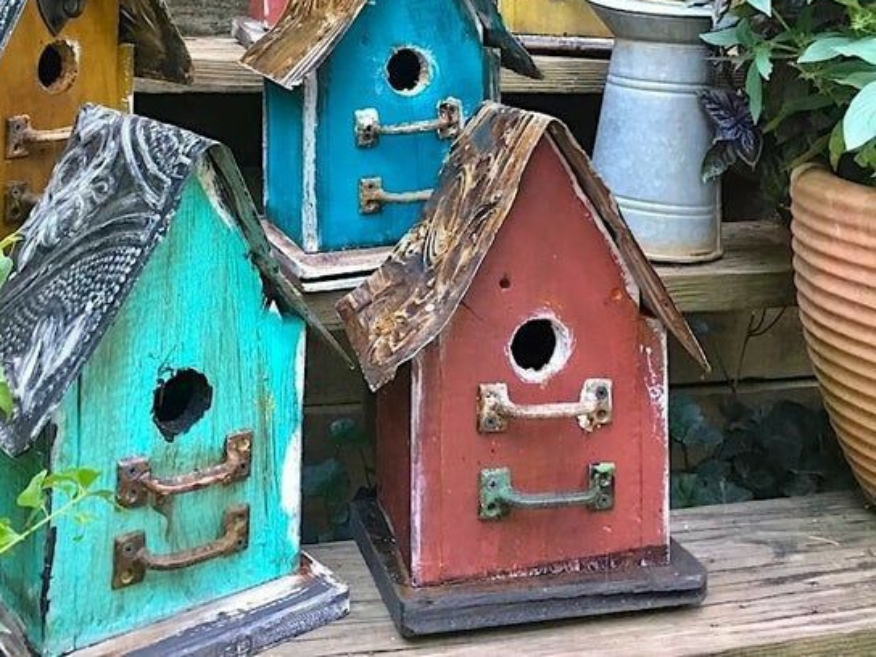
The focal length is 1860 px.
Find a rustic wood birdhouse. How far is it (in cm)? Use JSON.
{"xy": [517, 393], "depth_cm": 156.1}
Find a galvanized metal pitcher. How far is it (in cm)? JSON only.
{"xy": [659, 128], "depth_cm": 184.0}
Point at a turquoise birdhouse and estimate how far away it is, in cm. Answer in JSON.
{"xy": [372, 79], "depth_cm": 173.6}
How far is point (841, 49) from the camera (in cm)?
163.3
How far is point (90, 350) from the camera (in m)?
1.392
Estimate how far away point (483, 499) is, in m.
1.550
